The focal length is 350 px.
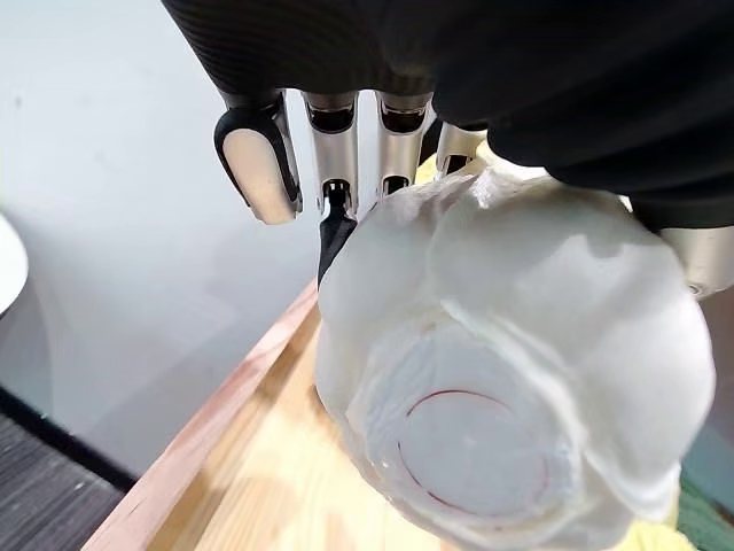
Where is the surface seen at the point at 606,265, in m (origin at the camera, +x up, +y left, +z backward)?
(0.004, -0.046, -0.069)

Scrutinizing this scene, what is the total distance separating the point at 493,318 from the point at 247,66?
3.10 inches

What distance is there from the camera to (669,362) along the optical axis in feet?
0.215

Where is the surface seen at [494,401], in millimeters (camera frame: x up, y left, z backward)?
(-25, -26, -76)

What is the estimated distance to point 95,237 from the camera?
66.7 centimetres

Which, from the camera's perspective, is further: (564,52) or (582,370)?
(582,370)

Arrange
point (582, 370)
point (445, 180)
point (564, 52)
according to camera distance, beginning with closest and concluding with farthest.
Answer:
point (564, 52) → point (582, 370) → point (445, 180)

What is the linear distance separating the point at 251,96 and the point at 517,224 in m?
0.074

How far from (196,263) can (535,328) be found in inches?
30.02

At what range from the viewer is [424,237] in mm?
85

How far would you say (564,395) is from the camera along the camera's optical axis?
0.236 ft

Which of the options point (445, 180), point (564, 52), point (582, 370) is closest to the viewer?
point (564, 52)

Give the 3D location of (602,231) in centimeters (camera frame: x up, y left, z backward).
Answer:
(1.1, -4.6, -7.1)

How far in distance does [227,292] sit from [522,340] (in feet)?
2.439

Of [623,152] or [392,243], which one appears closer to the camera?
[623,152]

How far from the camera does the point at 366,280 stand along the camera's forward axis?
94 millimetres

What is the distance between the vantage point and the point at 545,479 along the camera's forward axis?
79 millimetres

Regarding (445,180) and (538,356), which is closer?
(538,356)

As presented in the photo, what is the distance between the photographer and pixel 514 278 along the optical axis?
0.239 ft

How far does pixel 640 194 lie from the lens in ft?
0.207

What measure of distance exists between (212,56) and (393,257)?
6.1 cm

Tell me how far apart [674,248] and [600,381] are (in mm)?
33

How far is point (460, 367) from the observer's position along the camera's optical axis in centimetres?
7.8
